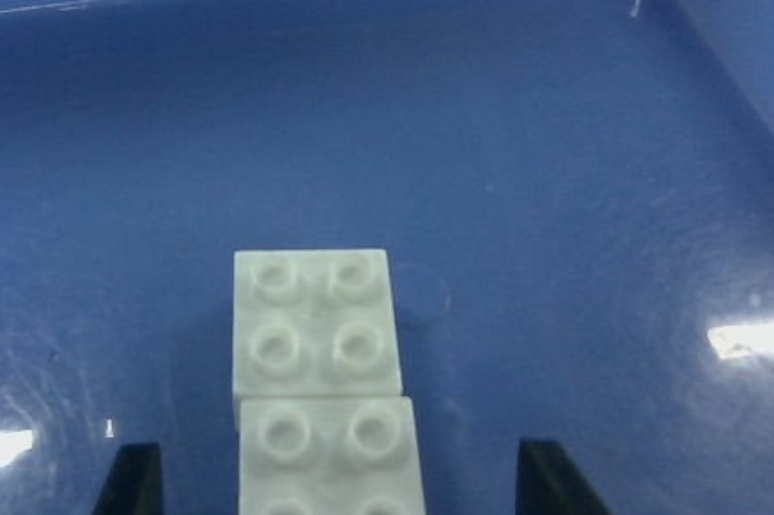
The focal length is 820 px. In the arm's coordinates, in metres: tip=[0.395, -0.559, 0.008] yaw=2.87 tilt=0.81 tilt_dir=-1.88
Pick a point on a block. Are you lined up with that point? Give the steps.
Block: pixel (330, 489)
Where the gripper would land if lowered vertically: (337, 480)
Error right in the image ≈ -0.003 m
Error up in the image ≈ -0.007 m
Image right, in the arm's axes = (cos(yaw), sin(yaw)) = (cos(2.87), sin(2.87)) = (-0.963, 0.268)
Image up, in the arm's axes = (-sin(yaw), cos(yaw)) = (-0.268, -0.963)
Move = error right × image right + error up × image up = -0.003 × (-0.963, 0.268) + (-0.007) × (-0.268, -0.963) = (0.005, 0.006) m
Goal = tip + move = (0.395, -0.559) + (0.005, 0.006) = (0.400, -0.553) m
Length of the move = √(0.005² + 0.006²) = 0.008 m
Lined up (within 0.02 m)? 0.008 < 0.02, so yes
